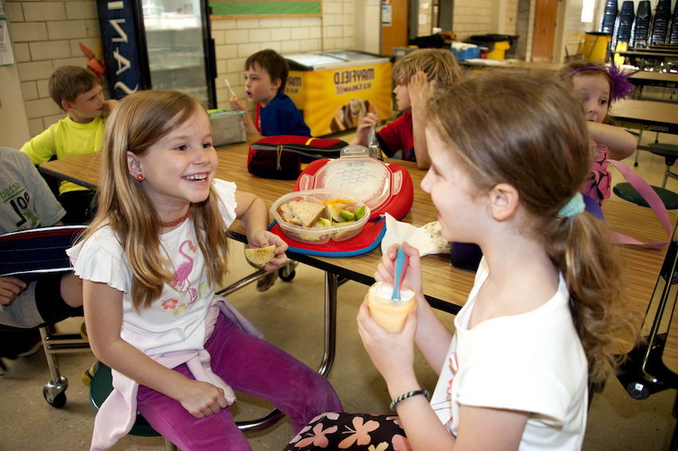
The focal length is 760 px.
the napkin depth from viewpoint ... 1.78m
